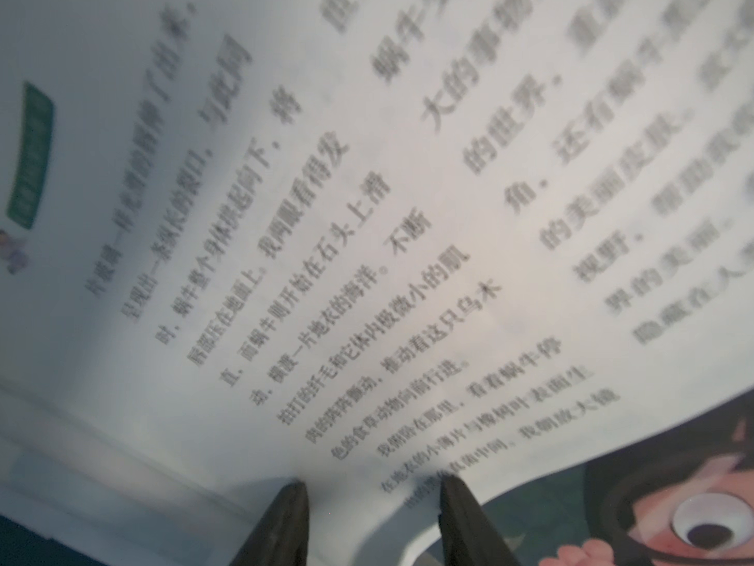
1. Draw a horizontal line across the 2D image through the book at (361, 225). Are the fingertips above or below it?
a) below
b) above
a) below
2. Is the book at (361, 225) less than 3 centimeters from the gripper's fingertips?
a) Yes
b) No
b) No
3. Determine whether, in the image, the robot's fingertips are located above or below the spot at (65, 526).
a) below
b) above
b) above
